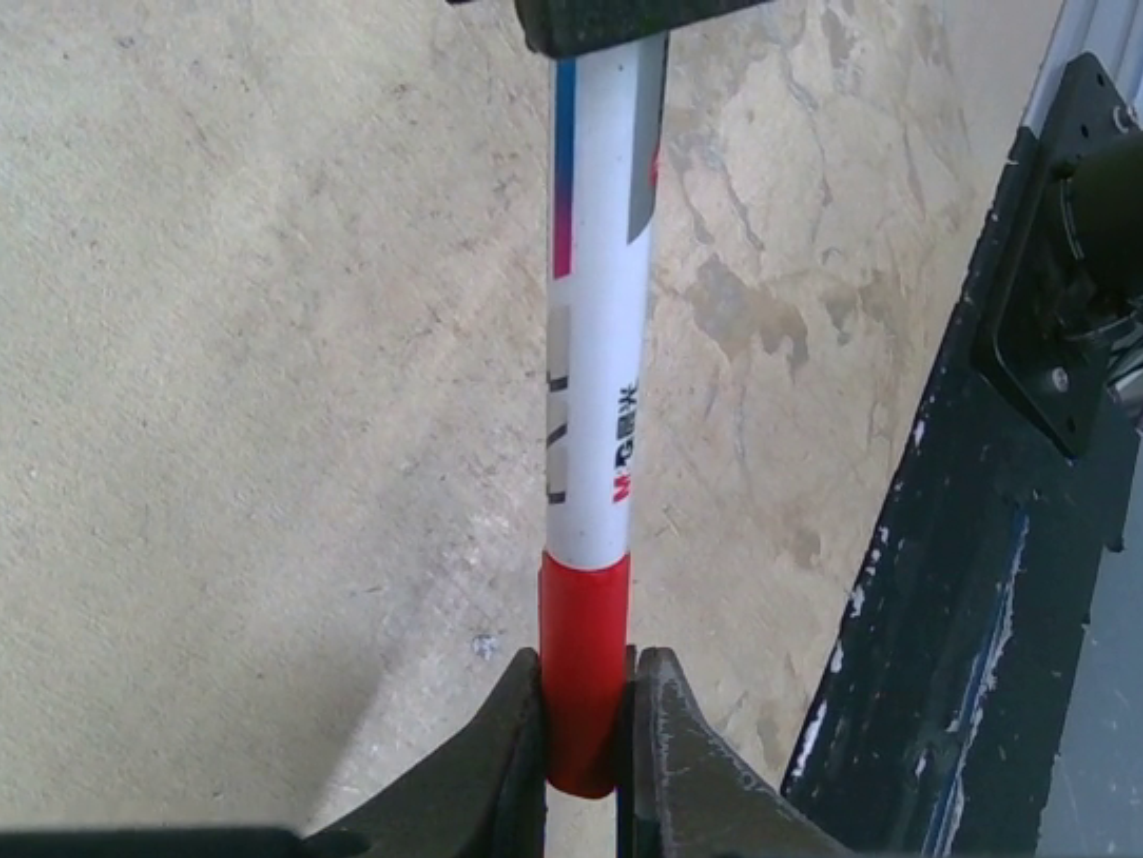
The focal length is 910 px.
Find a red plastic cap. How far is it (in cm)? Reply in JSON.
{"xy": [580, 591], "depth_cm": 10.9}
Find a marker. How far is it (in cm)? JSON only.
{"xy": [604, 83], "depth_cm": 7.6}
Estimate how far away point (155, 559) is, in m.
0.163
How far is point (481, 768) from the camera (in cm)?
9.5
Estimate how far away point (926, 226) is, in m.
0.332
